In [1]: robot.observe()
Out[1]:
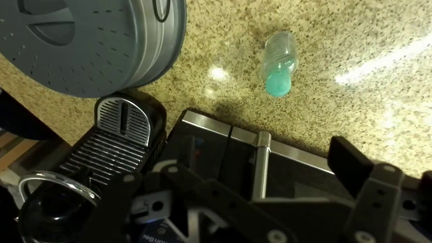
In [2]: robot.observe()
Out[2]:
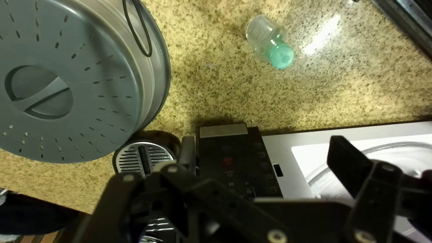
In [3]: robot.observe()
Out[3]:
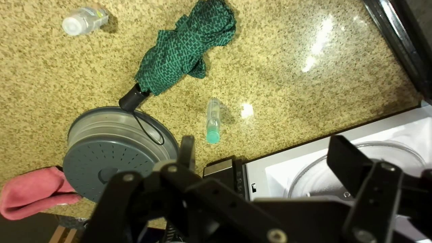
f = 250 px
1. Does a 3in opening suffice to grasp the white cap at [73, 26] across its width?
yes
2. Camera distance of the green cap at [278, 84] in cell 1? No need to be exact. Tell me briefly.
Roughly 9in from the viewpoint.
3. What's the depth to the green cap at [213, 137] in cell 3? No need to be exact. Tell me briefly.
About 17in.
